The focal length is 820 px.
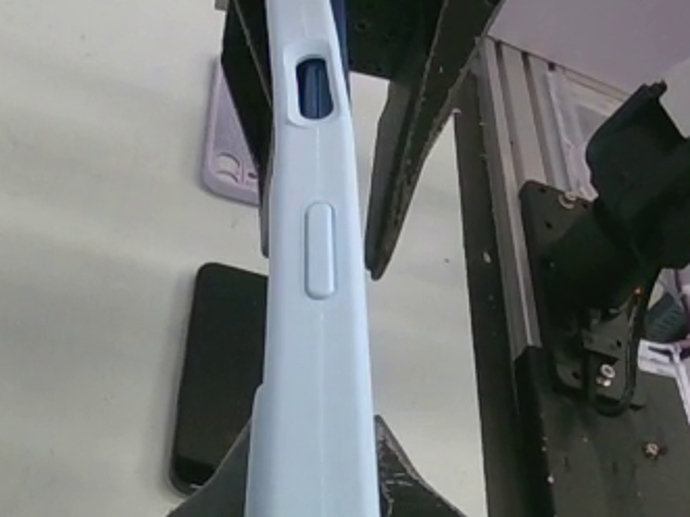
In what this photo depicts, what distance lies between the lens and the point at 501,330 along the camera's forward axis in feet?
1.764

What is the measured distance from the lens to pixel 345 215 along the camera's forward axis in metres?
0.110

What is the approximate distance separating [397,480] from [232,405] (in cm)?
30.1

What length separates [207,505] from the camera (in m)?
0.103

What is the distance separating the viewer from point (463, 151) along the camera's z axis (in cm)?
66.3

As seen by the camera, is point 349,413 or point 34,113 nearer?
point 349,413

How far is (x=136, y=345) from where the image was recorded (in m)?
0.417

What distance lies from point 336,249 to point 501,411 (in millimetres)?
406

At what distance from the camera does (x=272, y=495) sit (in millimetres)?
82

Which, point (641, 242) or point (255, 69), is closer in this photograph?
point (255, 69)

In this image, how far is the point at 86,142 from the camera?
502 mm

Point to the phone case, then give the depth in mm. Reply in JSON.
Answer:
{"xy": [305, 242], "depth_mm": 106}

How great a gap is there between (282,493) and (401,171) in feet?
0.511

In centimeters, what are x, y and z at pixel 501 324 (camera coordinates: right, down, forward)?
(10.3, 4.4, 54.1)

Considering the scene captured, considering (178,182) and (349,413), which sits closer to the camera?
(349,413)

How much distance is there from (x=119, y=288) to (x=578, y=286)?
0.303 m

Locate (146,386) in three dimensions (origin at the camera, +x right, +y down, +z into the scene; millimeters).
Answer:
(-99, 65, 403)

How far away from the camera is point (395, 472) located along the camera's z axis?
0.398ft
